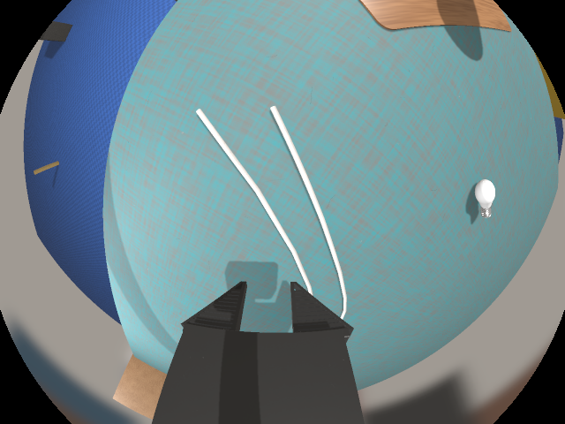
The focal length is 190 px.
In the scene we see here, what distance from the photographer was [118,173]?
0.396 feet

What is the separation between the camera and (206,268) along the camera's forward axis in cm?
15.8

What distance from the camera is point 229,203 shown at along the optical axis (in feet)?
0.427

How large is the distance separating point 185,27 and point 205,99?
0.067 m

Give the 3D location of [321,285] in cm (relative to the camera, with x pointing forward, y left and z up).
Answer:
(16.2, -3.7, -6.9)

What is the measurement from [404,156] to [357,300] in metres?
0.149

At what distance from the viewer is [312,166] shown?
0.117m

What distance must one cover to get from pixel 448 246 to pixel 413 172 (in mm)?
110

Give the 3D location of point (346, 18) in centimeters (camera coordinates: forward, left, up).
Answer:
(7.1, -4.3, 13.0)

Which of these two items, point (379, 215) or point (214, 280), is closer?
point (379, 215)

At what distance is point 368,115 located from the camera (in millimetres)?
101

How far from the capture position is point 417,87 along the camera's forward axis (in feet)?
0.285

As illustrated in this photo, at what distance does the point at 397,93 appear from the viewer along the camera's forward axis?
0.092 meters

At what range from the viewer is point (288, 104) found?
0.101 metres

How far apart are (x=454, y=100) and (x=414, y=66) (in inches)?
1.86

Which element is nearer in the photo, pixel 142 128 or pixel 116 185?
pixel 142 128

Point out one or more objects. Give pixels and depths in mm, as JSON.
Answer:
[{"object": "bulb", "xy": [485, 196], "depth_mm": 97}]

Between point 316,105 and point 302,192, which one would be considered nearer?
point 316,105
